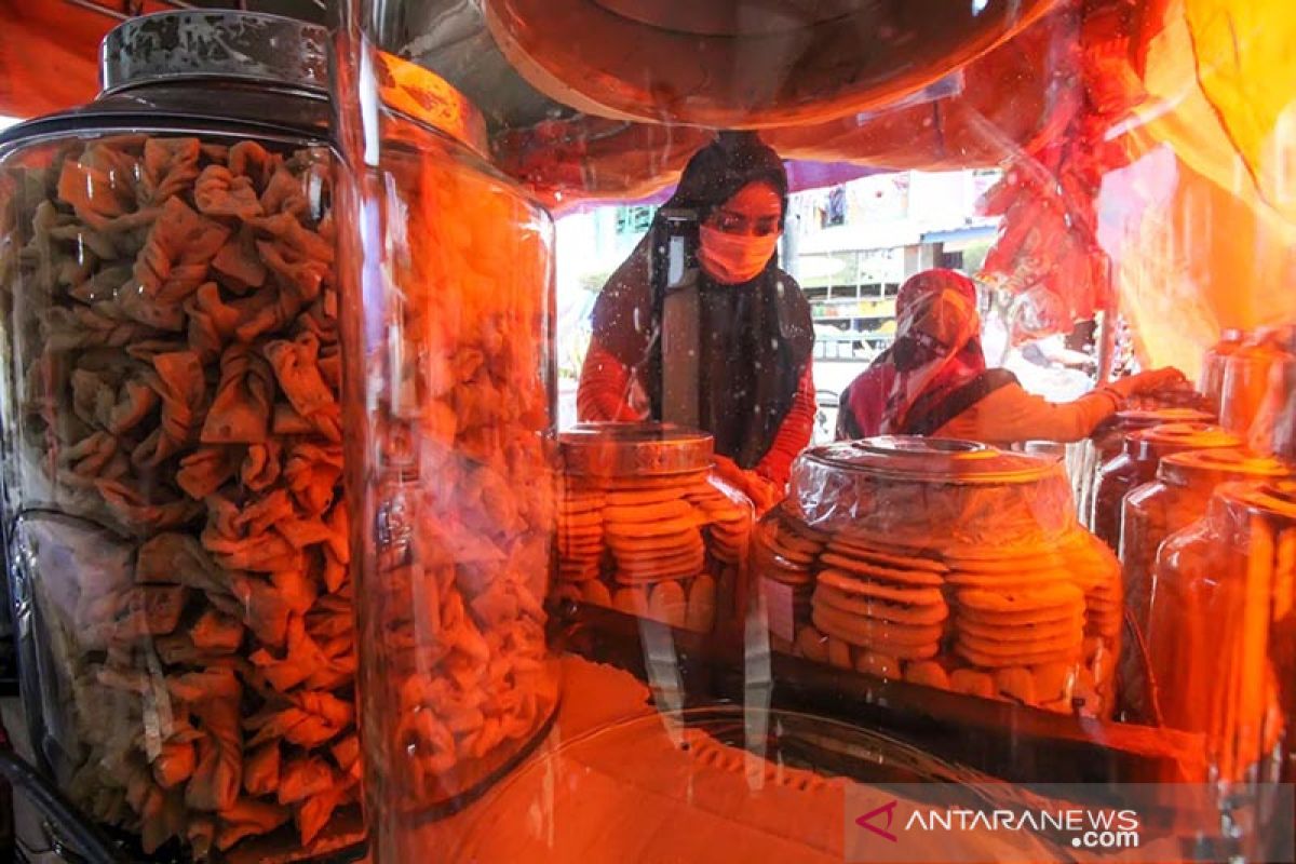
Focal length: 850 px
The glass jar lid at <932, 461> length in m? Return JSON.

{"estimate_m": 0.160}

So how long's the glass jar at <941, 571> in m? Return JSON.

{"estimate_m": 0.236}

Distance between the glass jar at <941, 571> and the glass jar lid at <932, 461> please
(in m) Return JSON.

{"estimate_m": 0.069}

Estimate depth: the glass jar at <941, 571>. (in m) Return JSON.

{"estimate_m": 0.530}

